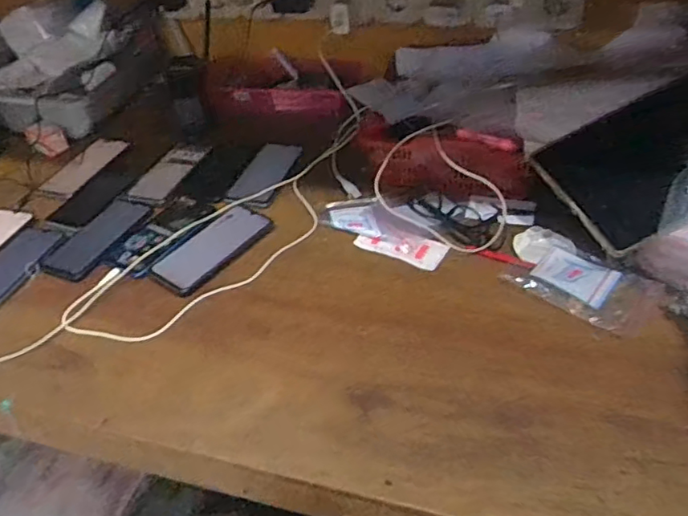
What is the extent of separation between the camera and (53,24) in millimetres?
1024

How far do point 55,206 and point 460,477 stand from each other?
2.366 ft

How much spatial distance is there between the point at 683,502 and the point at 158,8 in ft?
3.49

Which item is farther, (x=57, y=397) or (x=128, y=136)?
(x=128, y=136)

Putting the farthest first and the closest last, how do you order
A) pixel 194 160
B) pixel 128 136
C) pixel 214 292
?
pixel 128 136, pixel 194 160, pixel 214 292

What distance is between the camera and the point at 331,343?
603 mm

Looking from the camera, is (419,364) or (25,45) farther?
(25,45)

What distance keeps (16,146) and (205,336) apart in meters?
0.61

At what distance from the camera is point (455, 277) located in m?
0.71

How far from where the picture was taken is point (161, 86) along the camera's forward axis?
1.06 meters

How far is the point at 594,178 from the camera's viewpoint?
0.74m

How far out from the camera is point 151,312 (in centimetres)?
68.9

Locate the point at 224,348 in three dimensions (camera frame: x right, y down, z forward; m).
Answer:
(-0.129, 0.098, 0.616)

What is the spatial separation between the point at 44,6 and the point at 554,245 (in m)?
0.96

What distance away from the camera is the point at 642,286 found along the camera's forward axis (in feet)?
2.11

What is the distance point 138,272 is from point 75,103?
468 mm

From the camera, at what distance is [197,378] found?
0.60 meters

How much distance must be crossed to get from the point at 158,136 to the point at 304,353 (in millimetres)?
592

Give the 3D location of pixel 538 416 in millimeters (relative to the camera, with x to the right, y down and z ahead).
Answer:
(187, 153, 562)

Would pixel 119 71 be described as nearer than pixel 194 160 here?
No

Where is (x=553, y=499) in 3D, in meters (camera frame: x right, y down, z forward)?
(0.179, 0.207, 0.500)

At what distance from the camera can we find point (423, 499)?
496mm

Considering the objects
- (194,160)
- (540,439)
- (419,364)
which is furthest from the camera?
(194,160)
